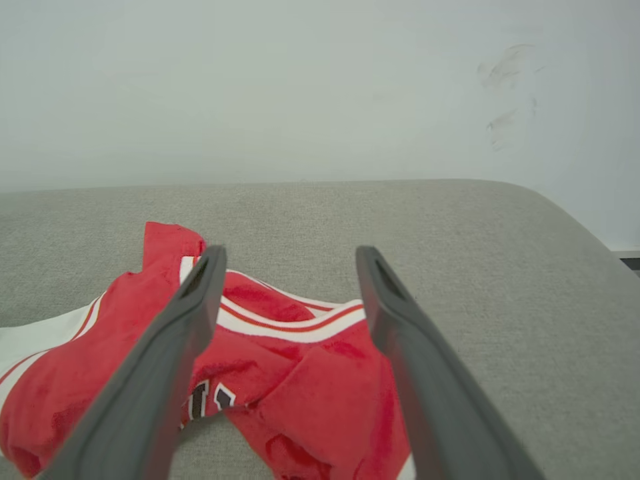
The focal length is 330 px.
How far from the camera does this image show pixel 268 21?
0.48m

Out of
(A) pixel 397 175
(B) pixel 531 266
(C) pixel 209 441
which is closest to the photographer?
(C) pixel 209 441

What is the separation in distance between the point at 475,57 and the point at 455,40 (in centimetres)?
4.4

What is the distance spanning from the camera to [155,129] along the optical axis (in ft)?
1.84

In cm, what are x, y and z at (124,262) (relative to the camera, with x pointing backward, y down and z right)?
(-29.7, 2.2, -18.9)

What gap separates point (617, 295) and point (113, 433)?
0.39 m

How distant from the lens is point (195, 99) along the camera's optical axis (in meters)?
0.54

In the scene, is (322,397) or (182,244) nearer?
(322,397)

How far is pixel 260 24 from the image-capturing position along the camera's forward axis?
0.48 m

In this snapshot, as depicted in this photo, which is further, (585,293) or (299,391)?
(585,293)

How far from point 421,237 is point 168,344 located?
1.014ft

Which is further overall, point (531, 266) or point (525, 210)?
point (525, 210)

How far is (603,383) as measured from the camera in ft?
0.76

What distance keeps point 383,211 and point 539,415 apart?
0.769 feet

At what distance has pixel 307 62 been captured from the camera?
0.52 meters

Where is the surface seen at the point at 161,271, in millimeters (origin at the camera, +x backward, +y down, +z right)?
(-238, 24, -121)

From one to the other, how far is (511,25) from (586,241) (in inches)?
13.96

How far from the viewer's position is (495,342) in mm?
252

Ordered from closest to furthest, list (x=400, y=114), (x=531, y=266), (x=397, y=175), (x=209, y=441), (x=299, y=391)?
(x=299, y=391) → (x=209, y=441) → (x=531, y=266) → (x=400, y=114) → (x=397, y=175)

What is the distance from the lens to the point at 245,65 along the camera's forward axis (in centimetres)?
51.2

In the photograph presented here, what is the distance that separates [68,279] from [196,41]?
408 mm

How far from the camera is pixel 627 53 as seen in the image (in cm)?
54.0

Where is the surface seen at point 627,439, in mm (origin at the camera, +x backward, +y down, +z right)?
(-204, 120, 185)
